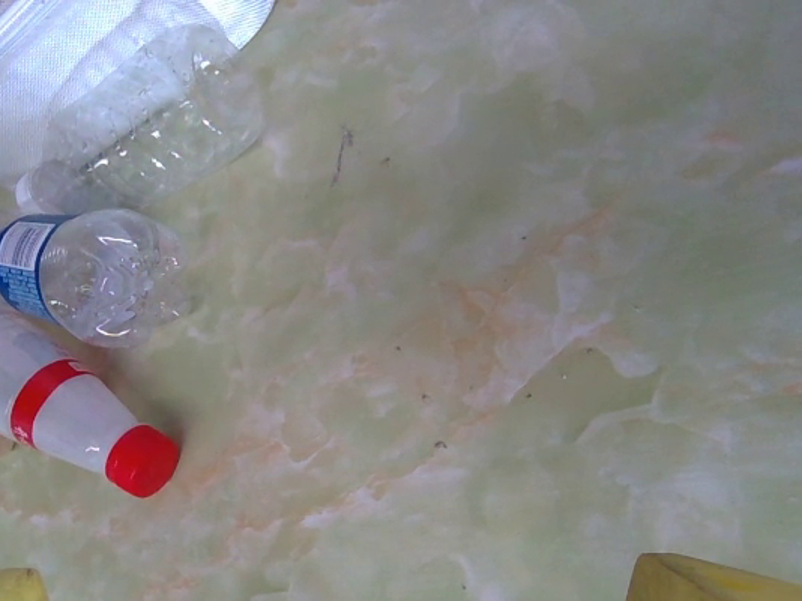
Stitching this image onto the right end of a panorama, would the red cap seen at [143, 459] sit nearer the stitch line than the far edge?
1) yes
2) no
1

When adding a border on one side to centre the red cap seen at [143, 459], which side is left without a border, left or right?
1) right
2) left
1

